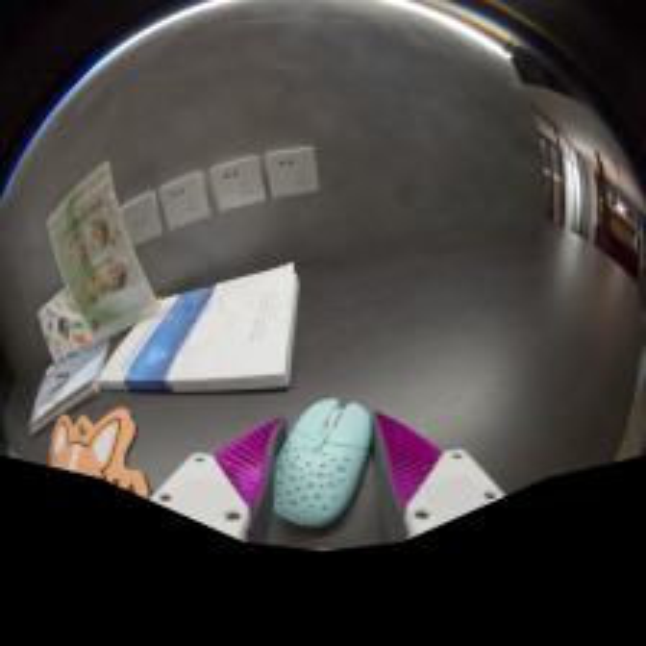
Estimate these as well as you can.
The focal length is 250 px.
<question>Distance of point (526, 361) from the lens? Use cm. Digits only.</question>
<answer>19.0</answer>
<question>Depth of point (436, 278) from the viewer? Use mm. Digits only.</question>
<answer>342</answer>
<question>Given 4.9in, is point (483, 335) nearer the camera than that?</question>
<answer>no</answer>
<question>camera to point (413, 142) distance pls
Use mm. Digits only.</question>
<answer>332</answer>
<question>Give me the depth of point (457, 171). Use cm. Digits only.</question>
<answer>37.3</answer>
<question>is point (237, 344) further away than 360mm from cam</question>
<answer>no</answer>
